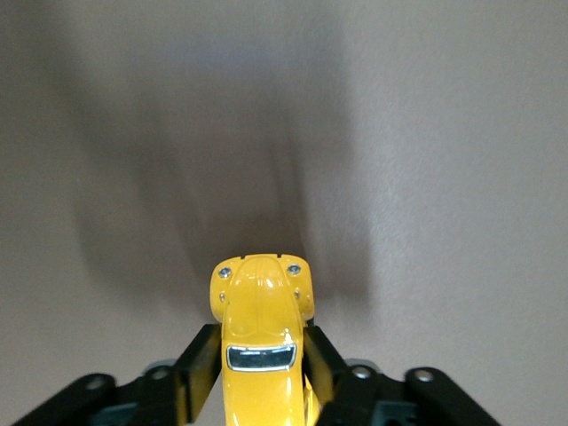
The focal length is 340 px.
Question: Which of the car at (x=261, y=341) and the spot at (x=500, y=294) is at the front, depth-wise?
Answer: The car at (x=261, y=341).

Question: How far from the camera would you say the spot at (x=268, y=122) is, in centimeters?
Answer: Roughly 15.1 cm.

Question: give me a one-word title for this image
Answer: gripped

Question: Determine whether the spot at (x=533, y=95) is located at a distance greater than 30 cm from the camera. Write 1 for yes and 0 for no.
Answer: 0

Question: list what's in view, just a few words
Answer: yellow toy car, black gripper jaws, grey surface

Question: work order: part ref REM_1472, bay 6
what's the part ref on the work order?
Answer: the part ref is REM_1472.

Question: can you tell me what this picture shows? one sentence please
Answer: a robot gripper's black jaws are holding a small yellow toy car above a plain grey surface with soft shadows on it.

